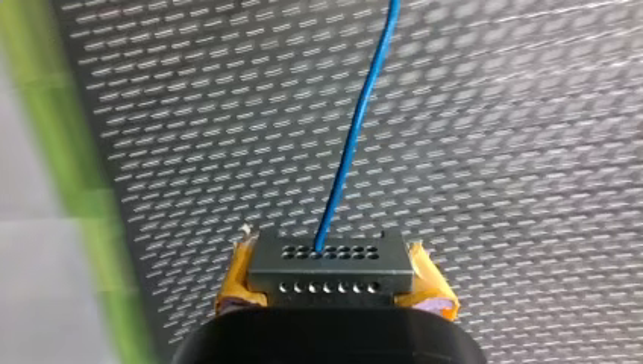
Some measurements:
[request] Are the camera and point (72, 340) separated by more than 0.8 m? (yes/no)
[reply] no
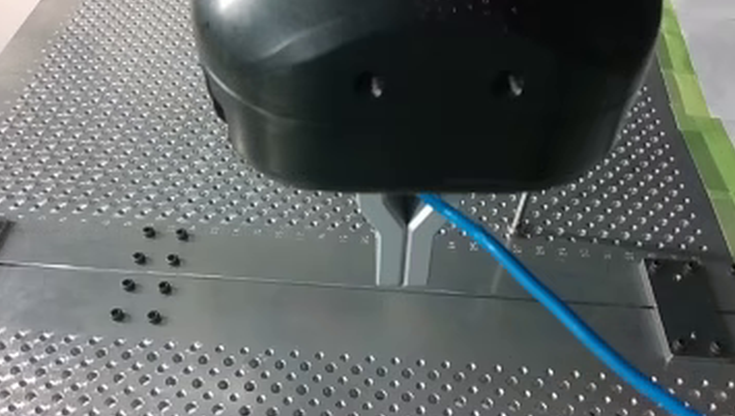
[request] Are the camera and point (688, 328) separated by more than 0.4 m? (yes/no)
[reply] yes
